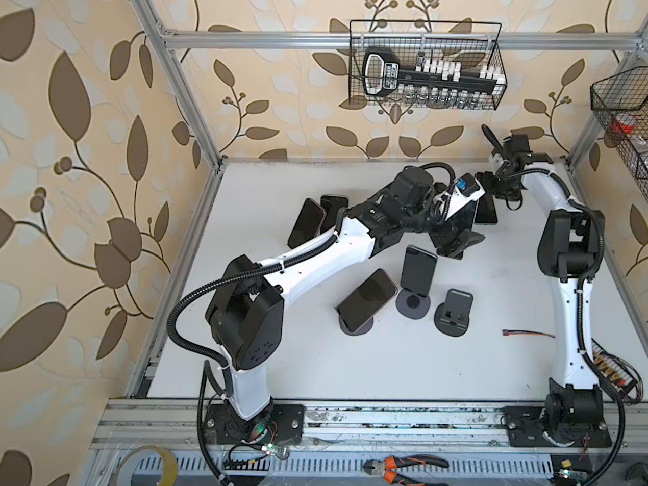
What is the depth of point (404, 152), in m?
1.25
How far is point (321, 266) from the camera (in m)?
0.52
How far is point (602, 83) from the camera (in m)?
0.86
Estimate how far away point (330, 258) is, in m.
0.54
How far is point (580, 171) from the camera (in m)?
1.25
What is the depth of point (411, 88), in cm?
88.8
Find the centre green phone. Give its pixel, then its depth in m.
(421, 264), 0.794 m
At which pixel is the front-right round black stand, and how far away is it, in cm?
(445, 317), 84.5 cm
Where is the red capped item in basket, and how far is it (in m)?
(623, 123), 0.888 m
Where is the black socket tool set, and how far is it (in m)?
(383, 75), 0.862 m
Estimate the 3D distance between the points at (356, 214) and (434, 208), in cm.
15.7
